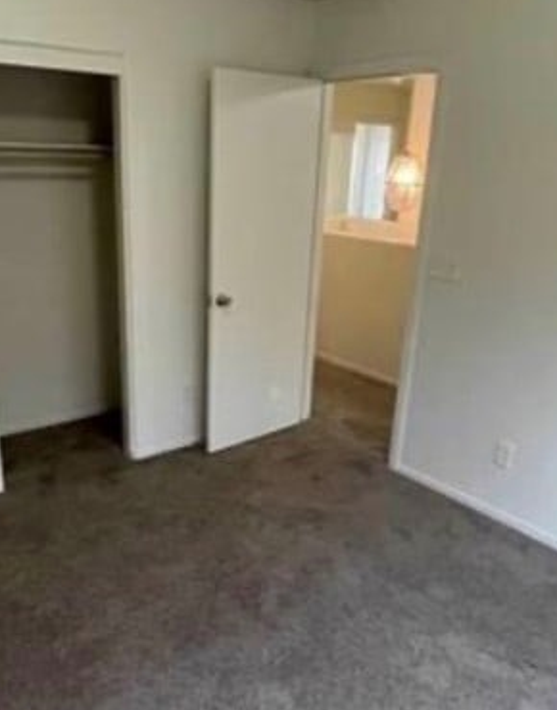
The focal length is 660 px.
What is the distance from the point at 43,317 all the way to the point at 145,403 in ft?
2.91

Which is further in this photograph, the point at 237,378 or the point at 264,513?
the point at 237,378

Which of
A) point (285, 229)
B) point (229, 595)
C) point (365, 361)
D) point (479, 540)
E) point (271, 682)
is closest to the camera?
point (271, 682)

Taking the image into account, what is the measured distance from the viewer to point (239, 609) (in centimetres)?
246

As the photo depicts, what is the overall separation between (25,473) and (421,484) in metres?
2.06

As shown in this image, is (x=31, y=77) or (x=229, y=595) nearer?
(x=229, y=595)

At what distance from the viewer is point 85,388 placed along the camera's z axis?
4098 millimetres

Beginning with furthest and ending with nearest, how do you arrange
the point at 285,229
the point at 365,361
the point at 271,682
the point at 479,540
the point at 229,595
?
the point at 365,361
the point at 285,229
the point at 479,540
the point at 229,595
the point at 271,682

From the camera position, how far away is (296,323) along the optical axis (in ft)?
12.9

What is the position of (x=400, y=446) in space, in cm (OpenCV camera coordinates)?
(63, 48, 362)

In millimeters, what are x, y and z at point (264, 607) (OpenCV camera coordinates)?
(-66, 937, 2485)

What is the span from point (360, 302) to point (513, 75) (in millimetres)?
2458

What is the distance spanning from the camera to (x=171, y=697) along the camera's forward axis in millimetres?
2035

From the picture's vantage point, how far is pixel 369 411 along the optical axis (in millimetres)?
4474

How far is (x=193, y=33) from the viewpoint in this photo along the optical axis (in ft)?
10.5

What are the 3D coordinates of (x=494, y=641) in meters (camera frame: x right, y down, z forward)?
(0.74, 1.00, 2.43)

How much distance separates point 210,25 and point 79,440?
2362 millimetres

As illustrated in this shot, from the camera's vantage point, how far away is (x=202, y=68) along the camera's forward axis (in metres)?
3.27

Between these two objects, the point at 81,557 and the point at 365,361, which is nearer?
the point at 81,557

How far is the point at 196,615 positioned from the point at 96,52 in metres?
2.41

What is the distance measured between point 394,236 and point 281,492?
3.11m

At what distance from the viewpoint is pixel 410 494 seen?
3.43 metres

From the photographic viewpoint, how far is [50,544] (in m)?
2.75
